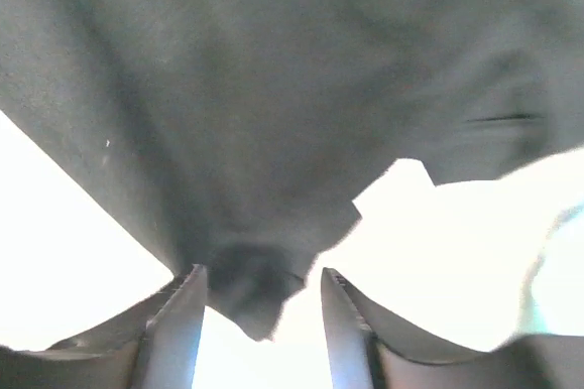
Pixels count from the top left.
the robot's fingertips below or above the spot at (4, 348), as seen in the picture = above
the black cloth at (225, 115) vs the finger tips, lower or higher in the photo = higher
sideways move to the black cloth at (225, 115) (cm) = left: 1.4
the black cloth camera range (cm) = 14.8
